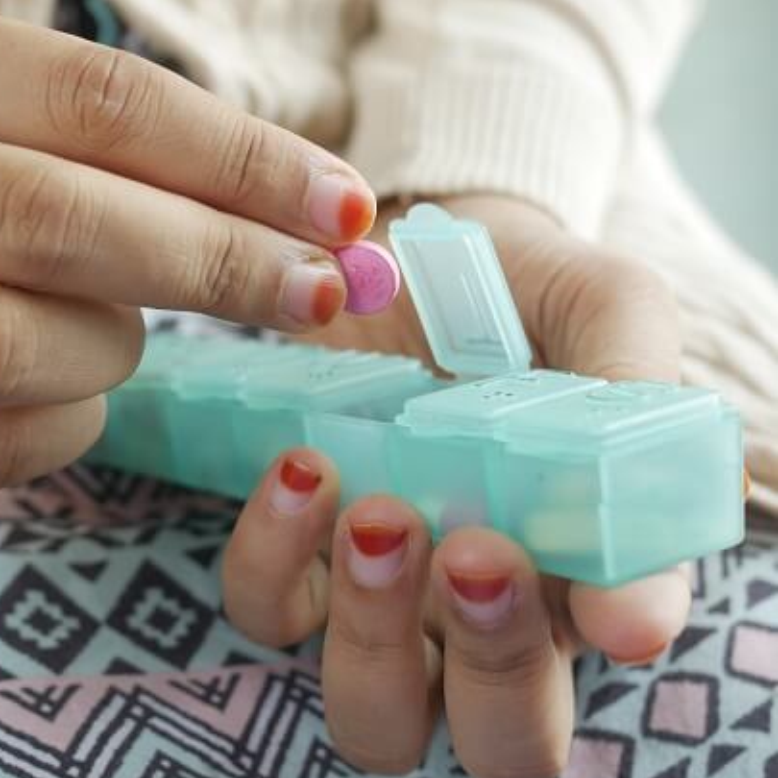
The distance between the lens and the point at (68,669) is 30.9 cm.
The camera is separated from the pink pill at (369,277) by 29.0 cm.
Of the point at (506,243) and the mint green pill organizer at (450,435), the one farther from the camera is the point at (506,243).
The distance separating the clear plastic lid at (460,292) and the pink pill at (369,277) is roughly 2.0 cm.
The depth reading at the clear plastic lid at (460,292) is 30.2 cm.
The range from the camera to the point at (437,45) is 44.1 cm.
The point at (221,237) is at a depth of 27.9 cm.
